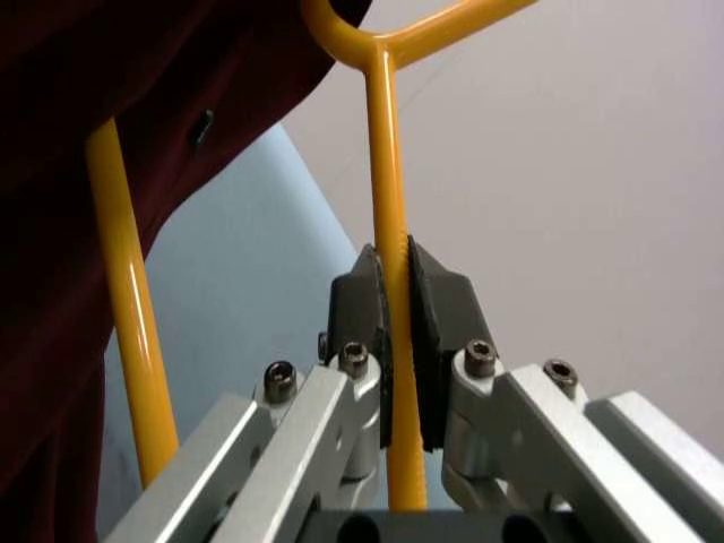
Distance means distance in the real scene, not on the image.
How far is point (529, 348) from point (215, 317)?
0.455 m

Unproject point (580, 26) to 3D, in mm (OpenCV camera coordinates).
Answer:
(335, -277, 547)

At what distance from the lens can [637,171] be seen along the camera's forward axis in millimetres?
524

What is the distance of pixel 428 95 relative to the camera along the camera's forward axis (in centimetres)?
59.9

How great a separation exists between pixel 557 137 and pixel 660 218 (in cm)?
16.5

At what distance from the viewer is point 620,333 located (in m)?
0.509

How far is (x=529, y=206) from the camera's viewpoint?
0.554 metres

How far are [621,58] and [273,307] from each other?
1.867 feet

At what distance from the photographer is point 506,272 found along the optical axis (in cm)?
55.4

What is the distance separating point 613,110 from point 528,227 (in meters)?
0.174

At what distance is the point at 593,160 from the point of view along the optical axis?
0.538 metres

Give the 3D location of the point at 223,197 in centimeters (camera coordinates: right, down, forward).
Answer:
(-19.6, -8.3, 53.8)

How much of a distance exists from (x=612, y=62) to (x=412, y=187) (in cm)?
31.8

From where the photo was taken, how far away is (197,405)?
503 mm

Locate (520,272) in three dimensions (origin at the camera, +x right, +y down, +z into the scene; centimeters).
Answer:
(24.4, -0.1, 54.7)

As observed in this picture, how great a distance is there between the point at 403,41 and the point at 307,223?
15.67 inches

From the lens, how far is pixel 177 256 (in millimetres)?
537

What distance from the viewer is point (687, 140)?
50.9cm
